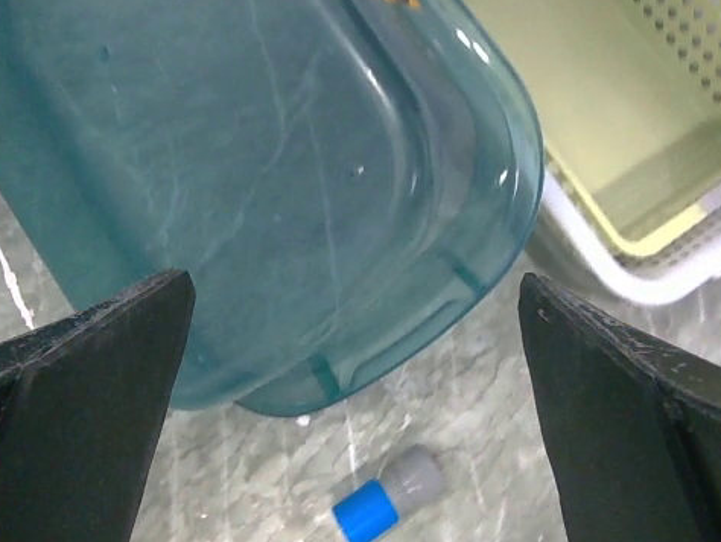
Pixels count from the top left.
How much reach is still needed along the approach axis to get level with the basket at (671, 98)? about 30.7 cm
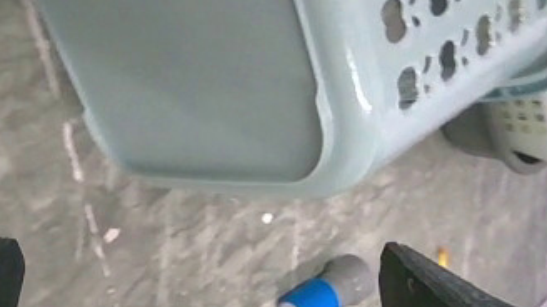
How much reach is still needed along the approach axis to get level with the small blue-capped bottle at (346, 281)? about 14.4 cm
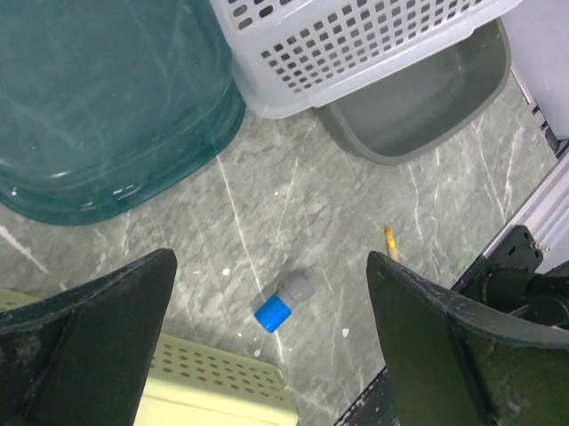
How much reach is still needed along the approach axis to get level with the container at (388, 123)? about 27.7 cm
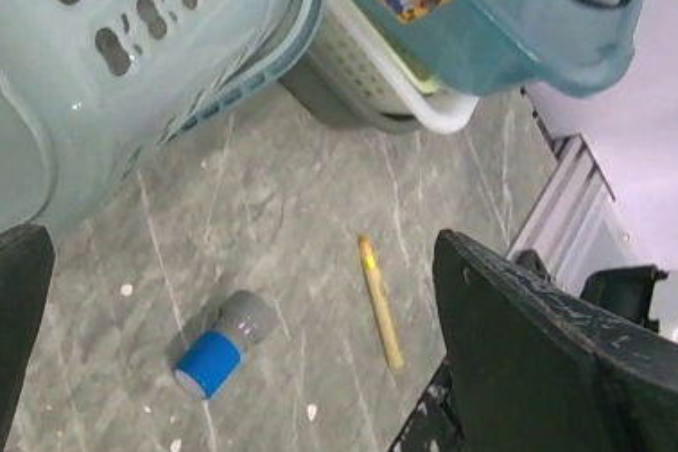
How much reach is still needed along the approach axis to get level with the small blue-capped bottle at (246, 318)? about 11.8 cm
